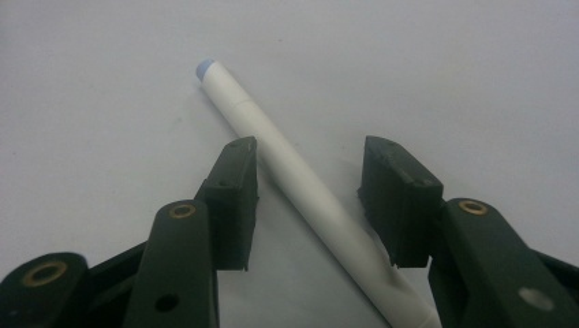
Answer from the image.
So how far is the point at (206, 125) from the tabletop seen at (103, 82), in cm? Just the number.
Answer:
5.4
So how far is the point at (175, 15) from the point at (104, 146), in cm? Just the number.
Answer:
7.8
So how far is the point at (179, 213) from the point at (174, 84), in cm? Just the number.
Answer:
8.6
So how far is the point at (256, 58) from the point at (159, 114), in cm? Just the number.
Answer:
5.0
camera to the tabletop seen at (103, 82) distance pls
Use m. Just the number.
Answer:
0.131
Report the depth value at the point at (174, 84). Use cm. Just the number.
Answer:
13.0
